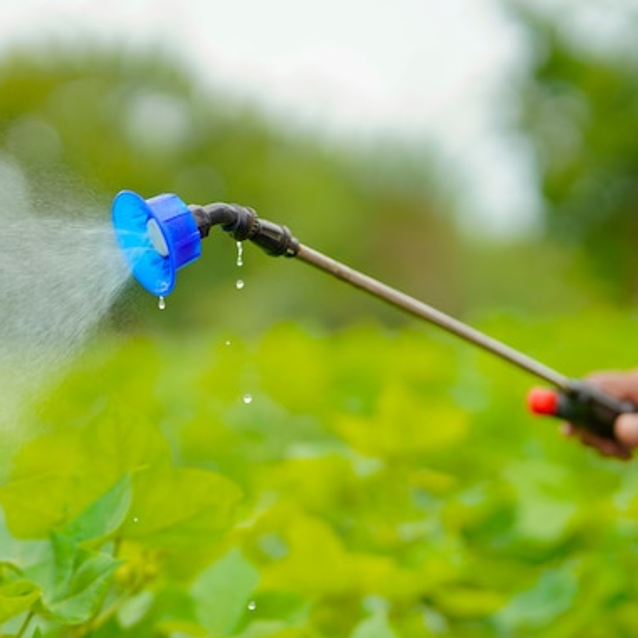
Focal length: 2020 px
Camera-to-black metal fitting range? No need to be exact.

1.5 metres

